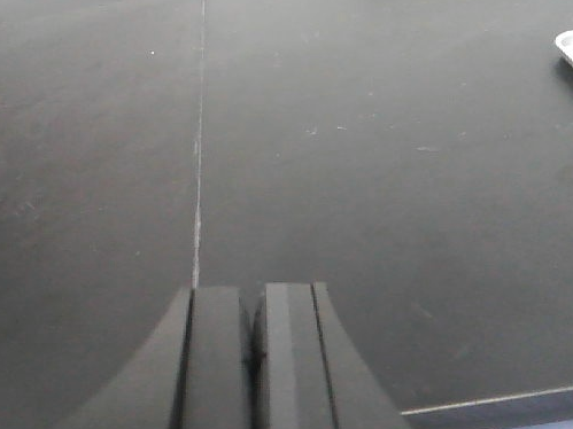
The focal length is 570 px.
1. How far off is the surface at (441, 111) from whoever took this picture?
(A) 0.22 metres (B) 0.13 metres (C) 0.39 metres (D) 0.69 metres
(C) 0.39 metres
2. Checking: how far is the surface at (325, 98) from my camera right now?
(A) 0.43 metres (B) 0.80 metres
(A) 0.43 metres
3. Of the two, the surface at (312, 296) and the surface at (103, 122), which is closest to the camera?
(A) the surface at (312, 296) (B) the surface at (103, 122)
(A) the surface at (312, 296)
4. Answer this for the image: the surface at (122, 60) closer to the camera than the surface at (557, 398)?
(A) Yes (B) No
(B) No
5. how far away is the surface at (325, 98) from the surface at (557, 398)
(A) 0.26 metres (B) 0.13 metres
(A) 0.26 metres
